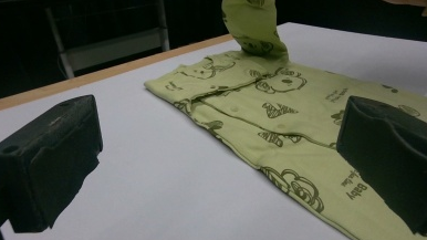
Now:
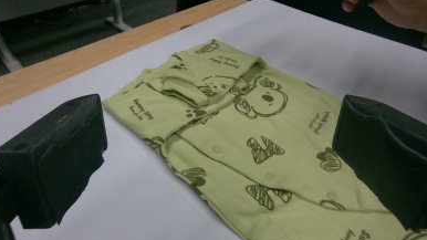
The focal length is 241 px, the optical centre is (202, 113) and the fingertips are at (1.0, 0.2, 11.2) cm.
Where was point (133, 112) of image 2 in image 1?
[167, 88]
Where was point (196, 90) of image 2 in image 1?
[221, 75]
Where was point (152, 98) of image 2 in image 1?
[183, 80]
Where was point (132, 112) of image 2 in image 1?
[167, 88]
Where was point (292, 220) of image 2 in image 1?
[300, 154]
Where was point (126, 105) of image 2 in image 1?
[163, 85]
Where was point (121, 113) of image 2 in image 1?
[158, 88]
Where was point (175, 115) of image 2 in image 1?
[200, 87]
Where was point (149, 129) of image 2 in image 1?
[179, 96]
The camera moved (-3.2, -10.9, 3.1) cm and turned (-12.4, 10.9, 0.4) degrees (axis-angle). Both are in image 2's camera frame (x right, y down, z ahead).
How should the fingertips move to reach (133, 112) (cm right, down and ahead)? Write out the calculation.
Same point in image 1: (167, 88)
Lens distortion: small
Without the rotation = (167, 88) rotated by (12.4, -10.9, -0.4) degrees = (115, 31)
Parallax in y = 31 - 112 = -81 px
Pixels from centre = 31 - 113 = -82 px
Depth = (focal length · move down - pixels from centre · move ahead) / parallax = (241 · (-10.9) - (-82) · 3.1) / (-81) = (-2626.9 - (-254.2)) / (-81) = -2372.7 / (-81) = 29.3 cm
Right of the camera = (x - centre x) · depth / focal length = (133 - 202) · 29.3 / 241 = -8.4 cm
Down from the camera = (y - centre y) · depth / focal length = (112 - 113) · 29.3 / 241 = -0.1 cm
Offset = (right, down, depth) - fingertips = (-8.4, -0.1, 29.3) - (1.0, 0.2, 11.2) = (-9.4, -0.3, 18.1) cm
Is that point where the fingertips would close? no
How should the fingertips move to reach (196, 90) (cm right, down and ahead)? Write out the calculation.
Same point in image 1: (221, 75)
Lens distortion: small
Without the rotation = (221, 75) rotated by (12.4, -10.9, -0.4) degrees = (174, 18)
Parallax in y = 18 - 90 = -72 px
Pixels from centre = 18 - 113 = -95 px
Depth = (focal length · move down - pixels from centre · move ahead) / parallax = (241 · (-10.9) - (-95) · 3.1) / (-72) = (-2626.9 - (-294.5)) / (-72) = -2332.4 / (-72) = 32.4 cm
Right of the camera = (x - centre x) · depth / focal length = (196 - 202) · 32.4 / 241 = -0.8 cm
Down from the camera = (y - centre y) · depth / focal length = (90 - 113) · 32.4 / 241 = -3.1 cm
Offset = (right, down, depth) - fingertips = (-0.8, -3.1, 32.4) - (1.0, 0.2, 11.2) = (-1.8, -3.3, 21.2) cm
Is that point where the fingertips would close? no
